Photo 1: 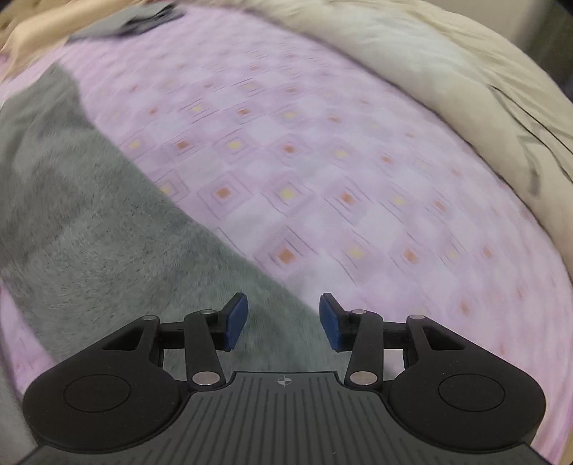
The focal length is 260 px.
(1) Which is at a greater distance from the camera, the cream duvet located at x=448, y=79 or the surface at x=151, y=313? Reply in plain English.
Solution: That would be the cream duvet located at x=448, y=79.
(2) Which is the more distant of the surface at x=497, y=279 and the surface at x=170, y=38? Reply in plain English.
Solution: Looks like the surface at x=170, y=38.
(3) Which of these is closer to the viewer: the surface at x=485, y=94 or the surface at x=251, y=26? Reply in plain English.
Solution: Going with the surface at x=485, y=94.
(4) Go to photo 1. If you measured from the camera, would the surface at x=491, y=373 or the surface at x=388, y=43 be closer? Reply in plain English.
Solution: The nearer one is the surface at x=491, y=373.
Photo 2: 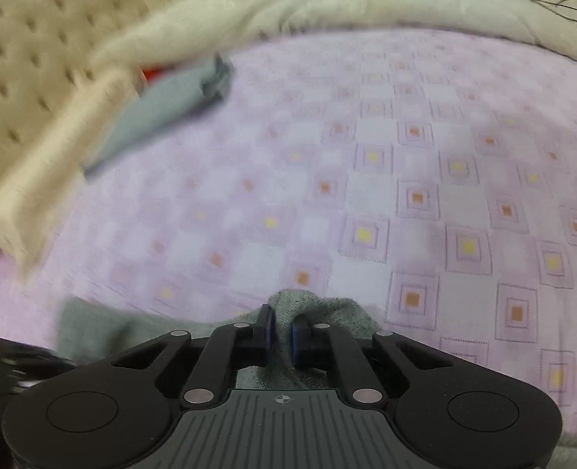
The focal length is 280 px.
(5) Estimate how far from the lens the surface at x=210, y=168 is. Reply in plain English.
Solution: Roughly 25.1 cm from the viewpoint.
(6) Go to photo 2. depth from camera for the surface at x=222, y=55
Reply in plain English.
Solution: It's about 43.9 cm away.
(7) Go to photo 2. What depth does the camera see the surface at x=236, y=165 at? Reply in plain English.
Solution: Roughly 24.0 cm.
